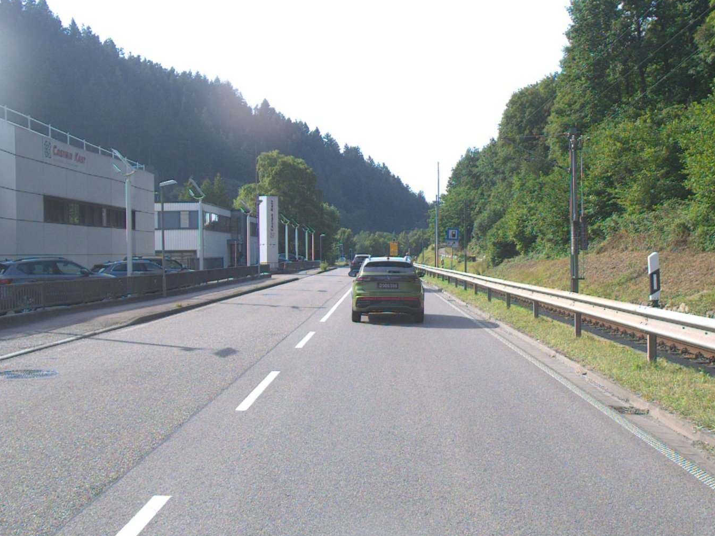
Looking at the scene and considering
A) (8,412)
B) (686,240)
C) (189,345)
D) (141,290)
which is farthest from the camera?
(686,240)

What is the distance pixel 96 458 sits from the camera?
6.53m

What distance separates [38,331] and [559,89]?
68064 mm

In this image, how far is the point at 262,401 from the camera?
920 centimetres

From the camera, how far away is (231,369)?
38.1 feet

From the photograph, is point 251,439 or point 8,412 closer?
point 251,439

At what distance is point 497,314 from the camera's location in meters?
21.2

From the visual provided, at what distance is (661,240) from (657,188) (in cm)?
680

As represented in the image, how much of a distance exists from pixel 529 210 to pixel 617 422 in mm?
70355

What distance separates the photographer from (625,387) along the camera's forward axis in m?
9.78

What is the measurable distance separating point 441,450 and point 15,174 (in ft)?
114

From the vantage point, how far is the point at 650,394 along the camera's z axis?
901cm

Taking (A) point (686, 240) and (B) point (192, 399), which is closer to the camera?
(B) point (192, 399)

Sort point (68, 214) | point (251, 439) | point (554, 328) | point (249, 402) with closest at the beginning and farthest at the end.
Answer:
point (251, 439) → point (249, 402) → point (554, 328) → point (68, 214)

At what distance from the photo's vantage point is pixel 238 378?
10.9 meters

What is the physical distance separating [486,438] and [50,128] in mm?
40344

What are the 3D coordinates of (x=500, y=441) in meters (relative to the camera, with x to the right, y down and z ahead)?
(1.19, 1.38, 7.15)

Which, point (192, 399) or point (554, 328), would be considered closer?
point (192, 399)

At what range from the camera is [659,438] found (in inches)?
287

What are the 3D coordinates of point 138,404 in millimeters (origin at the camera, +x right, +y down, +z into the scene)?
(-2219, 1322, 8902)

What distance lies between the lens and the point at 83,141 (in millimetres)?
48236

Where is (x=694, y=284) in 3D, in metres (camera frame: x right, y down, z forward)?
(12.19, 0.55, 30.56)

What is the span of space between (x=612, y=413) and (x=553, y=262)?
187 ft
